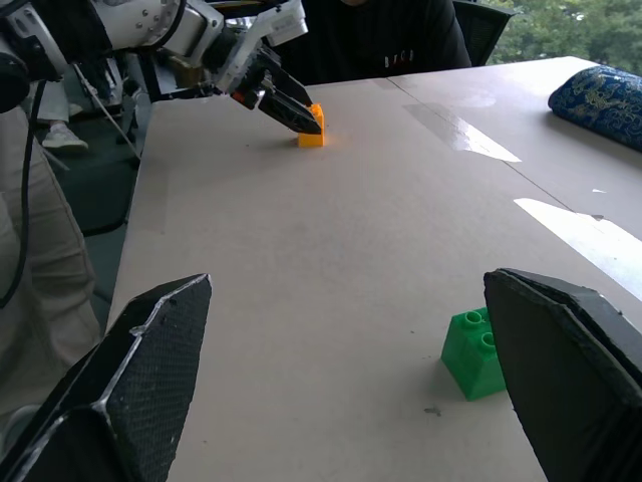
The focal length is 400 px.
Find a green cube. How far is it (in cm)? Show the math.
Pixel: (468, 355)
Edge pixels: (459, 314), (479, 396)
Span in the image = sqrt((479 - 459)^2 + (396 - 314)^2) = 84 px
True span: about 4.5 cm
Distance from the camera = focal length * true span / span in the image = 400 * 4.5 / 84 = 21.4 cm
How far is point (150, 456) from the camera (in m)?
0.066
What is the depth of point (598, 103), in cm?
47.6
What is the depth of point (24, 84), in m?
0.294
